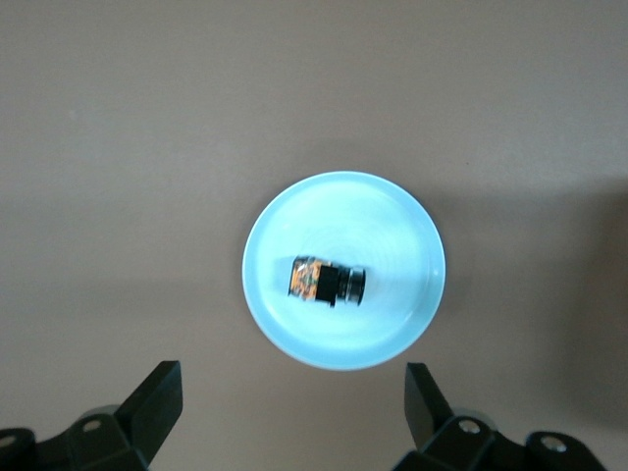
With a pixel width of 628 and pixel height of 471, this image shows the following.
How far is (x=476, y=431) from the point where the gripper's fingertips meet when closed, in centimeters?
8.3

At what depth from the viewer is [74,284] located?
37.4 centimetres

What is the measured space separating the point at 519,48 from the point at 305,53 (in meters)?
0.19

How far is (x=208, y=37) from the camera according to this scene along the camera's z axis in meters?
0.34

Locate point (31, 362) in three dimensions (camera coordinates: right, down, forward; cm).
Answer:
(-29.2, 12.6, 38.6)

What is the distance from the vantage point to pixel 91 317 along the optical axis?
37.8 centimetres

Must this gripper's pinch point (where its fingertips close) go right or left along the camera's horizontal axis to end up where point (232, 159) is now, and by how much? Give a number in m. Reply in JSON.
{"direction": "left", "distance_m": 0.069}

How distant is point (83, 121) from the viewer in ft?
1.15

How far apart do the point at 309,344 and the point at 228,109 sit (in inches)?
9.26

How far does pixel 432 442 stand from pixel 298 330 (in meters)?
0.28

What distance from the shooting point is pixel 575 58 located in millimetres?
337

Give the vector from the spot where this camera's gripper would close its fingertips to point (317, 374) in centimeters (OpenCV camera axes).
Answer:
(1.1, 7.4, 22.1)

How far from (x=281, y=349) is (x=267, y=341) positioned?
0.052ft

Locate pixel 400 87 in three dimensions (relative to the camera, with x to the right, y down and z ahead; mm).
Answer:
(76, -138, 343)

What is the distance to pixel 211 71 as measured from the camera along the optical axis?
0.34 metres

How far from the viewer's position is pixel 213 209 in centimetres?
36.2

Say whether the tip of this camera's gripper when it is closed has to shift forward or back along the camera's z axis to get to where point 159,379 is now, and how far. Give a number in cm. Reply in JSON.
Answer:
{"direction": "back", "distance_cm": 3.2}

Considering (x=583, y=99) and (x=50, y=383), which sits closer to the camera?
(x=583, y=99)

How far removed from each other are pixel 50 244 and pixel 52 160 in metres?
0.08

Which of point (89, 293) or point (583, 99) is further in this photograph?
point (89, 293)

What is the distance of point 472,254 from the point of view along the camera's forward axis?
0.36 m

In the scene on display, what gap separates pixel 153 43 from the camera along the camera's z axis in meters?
0.34

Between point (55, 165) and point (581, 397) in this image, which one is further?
point (581, 397)

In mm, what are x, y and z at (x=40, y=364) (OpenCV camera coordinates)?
(-284, 128, 387)

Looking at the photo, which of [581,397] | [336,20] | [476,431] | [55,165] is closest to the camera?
[476,431]

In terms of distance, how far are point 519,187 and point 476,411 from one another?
0.23 meters

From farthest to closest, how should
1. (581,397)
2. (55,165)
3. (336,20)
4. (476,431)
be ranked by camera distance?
(581,397) → (55,165) → (336,20) → (476,431)
